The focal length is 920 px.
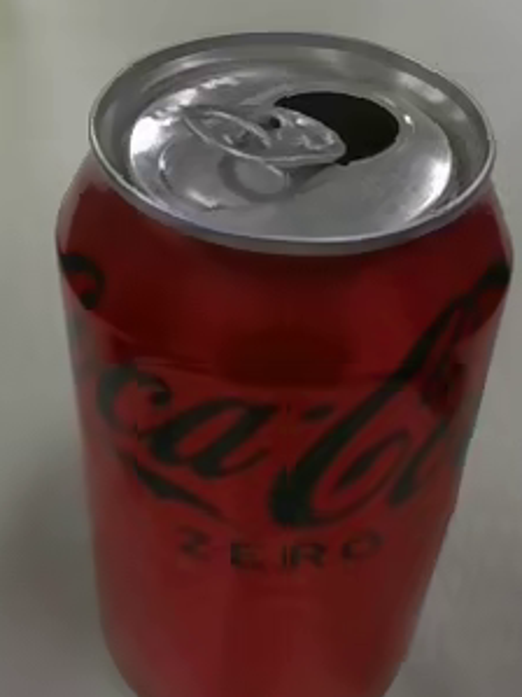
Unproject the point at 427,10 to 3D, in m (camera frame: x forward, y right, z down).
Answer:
(0.434, 0.082, -0.166)

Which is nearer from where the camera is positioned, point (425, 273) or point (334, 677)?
point (425, 273)

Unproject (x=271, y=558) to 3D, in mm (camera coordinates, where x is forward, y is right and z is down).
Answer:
(135, 1, 29)

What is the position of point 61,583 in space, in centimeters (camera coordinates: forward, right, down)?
(20.9, -4.4, 5.1)

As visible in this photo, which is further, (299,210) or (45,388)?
(45,388)

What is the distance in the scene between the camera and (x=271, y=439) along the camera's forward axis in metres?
0.117

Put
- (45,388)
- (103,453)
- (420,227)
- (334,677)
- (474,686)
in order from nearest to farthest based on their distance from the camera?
(420,227), (103,453), (334,677), (474,686), (45,388)

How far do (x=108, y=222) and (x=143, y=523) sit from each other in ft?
0.160

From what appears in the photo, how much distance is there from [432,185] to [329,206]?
1.4 cm

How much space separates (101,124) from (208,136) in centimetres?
1.4

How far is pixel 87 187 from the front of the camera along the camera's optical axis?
0.391ft

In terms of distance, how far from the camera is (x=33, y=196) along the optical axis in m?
0.312

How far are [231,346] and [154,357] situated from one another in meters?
0.010

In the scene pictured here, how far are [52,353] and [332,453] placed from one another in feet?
0.509

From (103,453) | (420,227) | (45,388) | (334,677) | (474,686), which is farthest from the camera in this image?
(45,388)

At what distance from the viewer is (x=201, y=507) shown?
130 millimetres

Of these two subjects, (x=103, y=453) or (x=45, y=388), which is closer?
(x=103, y=453)

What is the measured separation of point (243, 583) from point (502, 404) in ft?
0.429

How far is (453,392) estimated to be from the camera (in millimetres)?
124

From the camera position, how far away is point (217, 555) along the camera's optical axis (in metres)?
0.137

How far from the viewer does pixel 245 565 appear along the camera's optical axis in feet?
0.451

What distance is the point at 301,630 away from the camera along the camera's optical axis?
0.492ft

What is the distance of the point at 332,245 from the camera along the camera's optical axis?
104 millimetres
